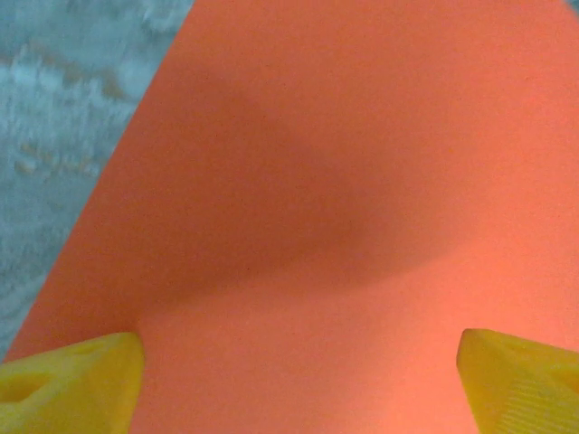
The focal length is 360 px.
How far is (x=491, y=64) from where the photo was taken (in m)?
0.101

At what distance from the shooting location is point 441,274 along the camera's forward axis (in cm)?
11.6

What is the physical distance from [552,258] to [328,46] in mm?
109

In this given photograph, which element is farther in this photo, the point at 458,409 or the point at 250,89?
the point at 458,409

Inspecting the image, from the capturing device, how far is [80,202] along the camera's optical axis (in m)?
0.083

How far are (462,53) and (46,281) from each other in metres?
0.124

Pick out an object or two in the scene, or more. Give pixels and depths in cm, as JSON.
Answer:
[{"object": "orange sheet", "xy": [344, 181], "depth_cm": 9.9}]

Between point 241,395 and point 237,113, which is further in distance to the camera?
point 241,395

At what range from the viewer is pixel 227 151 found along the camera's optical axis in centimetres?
8.9

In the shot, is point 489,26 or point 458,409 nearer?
point 489,26

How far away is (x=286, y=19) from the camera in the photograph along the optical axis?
8.4 centimetres

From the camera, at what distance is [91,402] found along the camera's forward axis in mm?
72

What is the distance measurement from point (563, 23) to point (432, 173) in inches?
2.27

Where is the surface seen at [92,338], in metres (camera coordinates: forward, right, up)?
(0.092, -0.053, -0.032)

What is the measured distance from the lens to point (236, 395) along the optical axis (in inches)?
4.26

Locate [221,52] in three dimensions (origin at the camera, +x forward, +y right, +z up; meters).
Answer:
(0.082, -0.017, 0.038)

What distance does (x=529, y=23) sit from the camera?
10.0cm

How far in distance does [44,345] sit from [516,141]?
146mm
